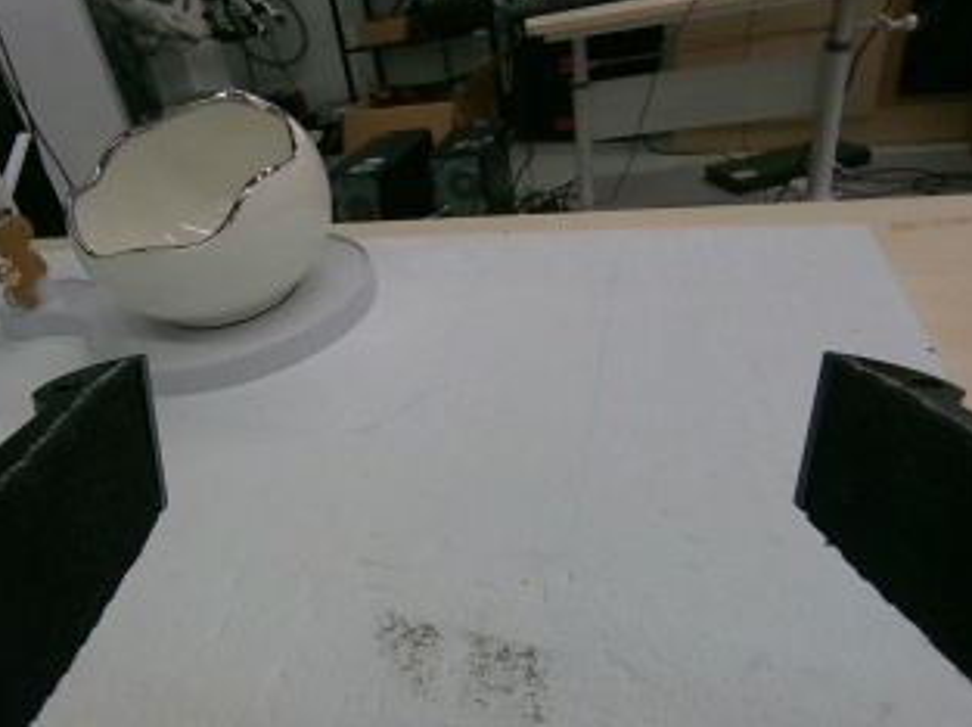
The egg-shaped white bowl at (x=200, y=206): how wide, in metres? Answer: About 0.13 metres.
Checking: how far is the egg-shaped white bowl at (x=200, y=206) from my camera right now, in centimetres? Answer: About 40 centimetres.
